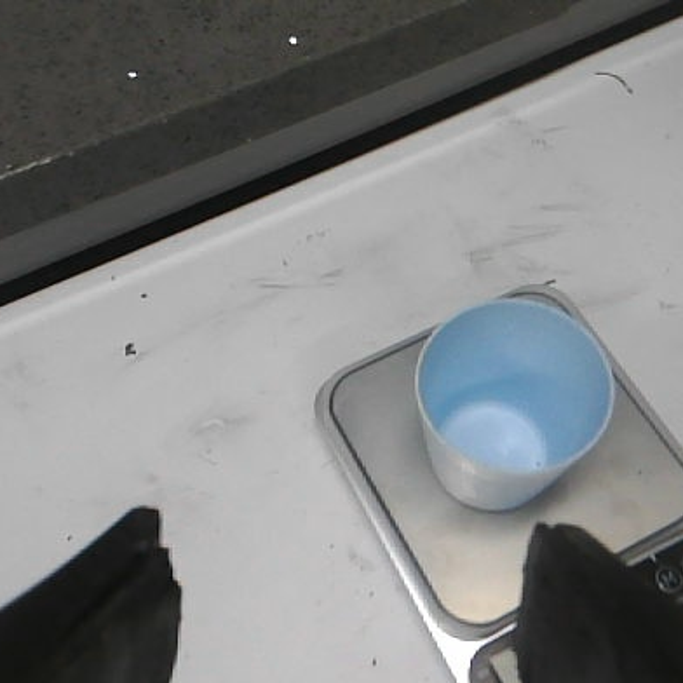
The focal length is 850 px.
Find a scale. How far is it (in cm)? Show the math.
Location: (635, 492)
Edge pixels: (406, 583), (667, 433)
Size in pixels = √((667 - 406)² + (583 - 433)²) = 301 px
Physical size ≈ 14.3 cm
Distance = focal length × physical size / size in pixels = 850 × 14.3 / 301 = 40.4 cm
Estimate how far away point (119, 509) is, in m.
0.433
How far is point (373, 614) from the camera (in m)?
0.407
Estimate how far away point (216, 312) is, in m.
0.483
